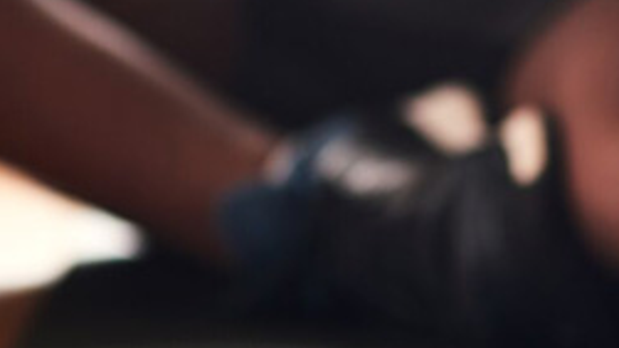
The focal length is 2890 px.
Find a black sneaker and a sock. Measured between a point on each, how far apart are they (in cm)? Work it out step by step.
Black sneaker: pixel (427, 245), depth: about 133.2 cm
Sock: pixel (274, 225), depth: about 137.9 cm
Gap in the image plane: about 7.5 cm
Depth gap = 137.9 - 133.2 = 4.7 cm
Distance = sqrt(gap in the image plane^2 + depth gap^2) = sqrt(7.5^2 + 4.7^2) = 8.9 cm
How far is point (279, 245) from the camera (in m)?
1.380
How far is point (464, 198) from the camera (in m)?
1.315
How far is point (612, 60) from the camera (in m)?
1.312
